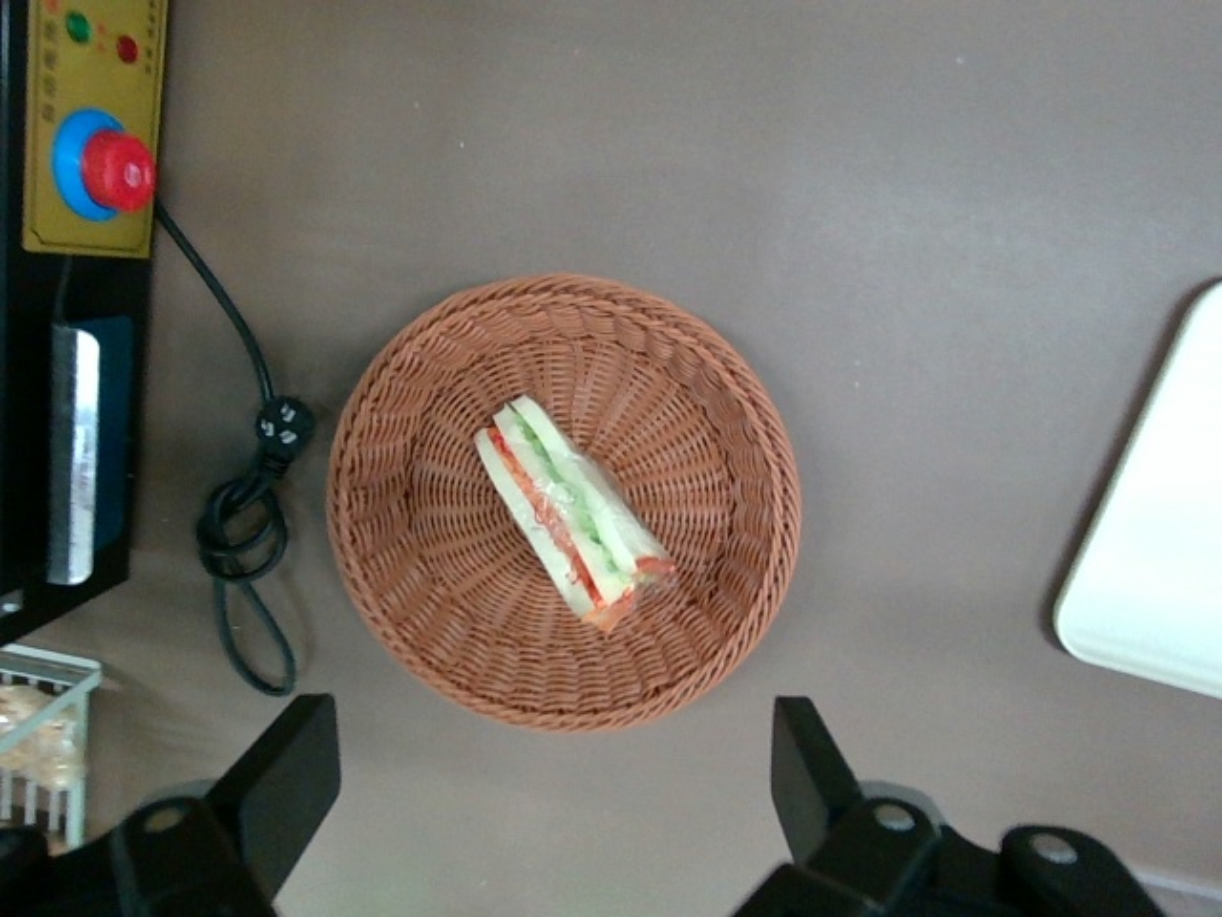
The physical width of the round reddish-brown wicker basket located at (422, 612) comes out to 289 mm.
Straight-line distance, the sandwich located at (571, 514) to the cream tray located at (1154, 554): 396 mm.
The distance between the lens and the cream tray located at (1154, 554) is 493 mm.
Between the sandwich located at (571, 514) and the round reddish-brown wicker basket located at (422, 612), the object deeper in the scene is the round reddish-brown wicker basket.
